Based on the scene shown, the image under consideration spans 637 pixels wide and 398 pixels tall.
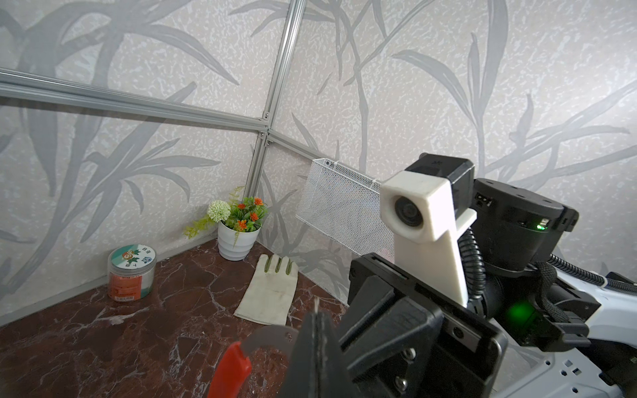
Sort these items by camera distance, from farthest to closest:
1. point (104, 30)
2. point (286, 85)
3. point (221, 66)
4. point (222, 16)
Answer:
point (286, 85)
point (221, 66)
point (222, 16)
point (104, 30)

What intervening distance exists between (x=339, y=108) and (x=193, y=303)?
2.089 feet

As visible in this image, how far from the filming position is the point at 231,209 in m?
0.675

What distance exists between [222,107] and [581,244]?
938 millimetres

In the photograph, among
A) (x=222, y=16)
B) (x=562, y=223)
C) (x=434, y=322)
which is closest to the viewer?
(x=434, y=322)

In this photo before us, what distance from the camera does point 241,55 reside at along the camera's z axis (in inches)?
24.08

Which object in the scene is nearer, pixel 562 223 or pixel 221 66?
pixel 562 223

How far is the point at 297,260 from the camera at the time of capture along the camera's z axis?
0.851 meters

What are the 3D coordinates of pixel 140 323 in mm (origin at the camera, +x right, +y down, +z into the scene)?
(-366, 242, 462)

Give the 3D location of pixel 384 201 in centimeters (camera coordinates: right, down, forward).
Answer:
(4.0, 0.2, 13.2)

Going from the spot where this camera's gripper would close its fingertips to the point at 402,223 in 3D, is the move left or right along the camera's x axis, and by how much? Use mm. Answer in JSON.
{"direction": "right", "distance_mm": 51}

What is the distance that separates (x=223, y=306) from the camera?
1.839 feet

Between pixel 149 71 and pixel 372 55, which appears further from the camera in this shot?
pixel 372 55

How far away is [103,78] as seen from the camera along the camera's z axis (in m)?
0.398

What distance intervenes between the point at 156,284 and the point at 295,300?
0.360 meters

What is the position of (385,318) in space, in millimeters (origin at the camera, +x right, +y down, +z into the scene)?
(40, 66, 132)

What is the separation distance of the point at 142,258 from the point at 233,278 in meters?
0.231

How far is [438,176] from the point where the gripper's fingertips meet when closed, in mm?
93

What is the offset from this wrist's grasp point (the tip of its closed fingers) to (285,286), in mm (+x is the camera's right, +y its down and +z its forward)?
(-96, 199, 579)

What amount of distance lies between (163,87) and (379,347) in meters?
0.598

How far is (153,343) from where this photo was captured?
1.446 feet

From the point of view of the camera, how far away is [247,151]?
78.7cm

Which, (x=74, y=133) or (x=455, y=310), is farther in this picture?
(x=74, y=133)

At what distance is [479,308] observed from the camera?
0.170 metres

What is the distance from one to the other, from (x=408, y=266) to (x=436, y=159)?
2.93 inches

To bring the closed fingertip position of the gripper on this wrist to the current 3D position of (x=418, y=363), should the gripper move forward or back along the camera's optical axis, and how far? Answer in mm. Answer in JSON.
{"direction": "forward", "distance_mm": 36}

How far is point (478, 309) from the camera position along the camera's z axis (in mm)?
169
